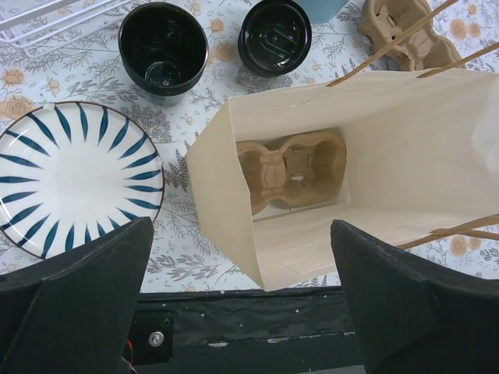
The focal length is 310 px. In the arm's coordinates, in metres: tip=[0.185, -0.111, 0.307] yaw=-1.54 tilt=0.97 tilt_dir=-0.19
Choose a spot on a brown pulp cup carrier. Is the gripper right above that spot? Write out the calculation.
Brown pulp cup carrier: at (300, 174)
Where the gripper would land: (178, 212)
Error right in the picture ~ 0.178 m
Error up in the picture ~ 0.058 m
Picture right, in the arm's axes = (cos(yaw), sin(yaw)) = (cos(-1.54), sin(-1.54)) = (0.031, -1.000)
Picture up, in the arm's axes = (-sin(yaw), cos(yaw)) = (1.000, 0.031)
Move = error right * picture right + error up * picture up = 0.178 * (0.031, -1.000) + 0.058 * (1.000, 0.031) = (0.064, -0.176) m
Target = tip + move = (0.185, -0.111) + (0.064, -0.176) = (0.249, -0.287) m
Distance to move = sqrt(0.064**2 + (-0.176)**2) = 0.187 m
Lined up (within 0.02 m)? 0.187 >= 0.02, so no
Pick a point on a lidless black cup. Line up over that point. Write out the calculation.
Lidless black cup: at (161, 40)
Where the gripper would land: (178, 212)
Error right in the picture ~ -0.031 m
Error up in the picture ~ 0.200 m
Picture right, in the arm's axes = (cos(yaw), sin(yaw)) = (cos(-1.54), sin(-1.54)) = (0.031, -1.000)
Picture up, in the arm's axes = (-sin(yaw), cos(yaw)) = (1.000, 0.031)
Move = error right * picture right + error up * picture up = -0.031 * (0.031, -1.000) + 0.200 * (1.000, 0.031) = (0.199, 0.037) m
Target = tip + move = (0.185, -0.111) + (0.199, 0.037) = (0.384, -0.074) m
Distance to move = sqrt(0.199**2 + 0.037**2) = 0.202 m
Lined up before moving (within 0.02 m)? 0.202 >= 0.02, so no
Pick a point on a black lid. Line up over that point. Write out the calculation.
Black lid: at (276, 30)
Where the gripper would land: (178, 212)
Error right in the picture ~ 0.110 m
Error up in the picture ~ 0.236 m
Picture right, in the arm's axes = (cos(yaw), sin(yaw)) = (cos(-1.54), sin(-1.54)) = (0.031, -1.000)
Picture up, in the arm's axes = (-sin(yaw), cos(yaw)) = (1.000, 0.031)
Move = error right * picture right + error up * picture up = 0.110 * (0.031, -1.000) + 0.236 * (1.000, 0.031) = (0.239, -0.103) m
Target = tip + move = (0.185, -0.111) + (0.239, -0.103) = (0.424, -0.214) m
Distance to move = sqrt(0.239**2 + (-0.103)**2) = 0.260 m
Lined up before moving (within 0.02 m)? 0.260 >= 0.02, so no
